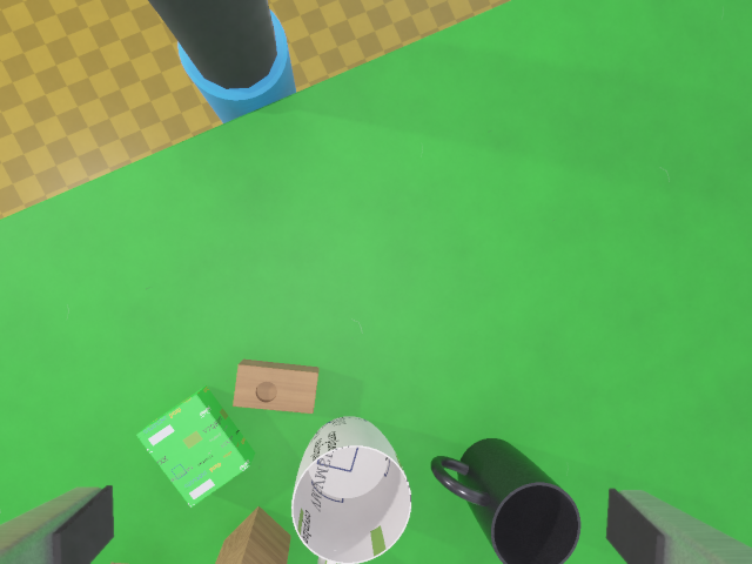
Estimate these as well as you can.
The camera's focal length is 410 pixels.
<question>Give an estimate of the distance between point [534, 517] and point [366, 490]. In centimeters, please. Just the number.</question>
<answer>15.1</answer>
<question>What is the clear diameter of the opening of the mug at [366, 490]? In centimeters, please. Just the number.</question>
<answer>8.6</answer>
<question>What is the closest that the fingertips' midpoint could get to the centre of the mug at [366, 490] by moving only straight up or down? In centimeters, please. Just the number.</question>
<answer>12.0</answer>
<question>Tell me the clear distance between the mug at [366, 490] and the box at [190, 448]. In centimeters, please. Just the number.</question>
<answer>4.2</answer>
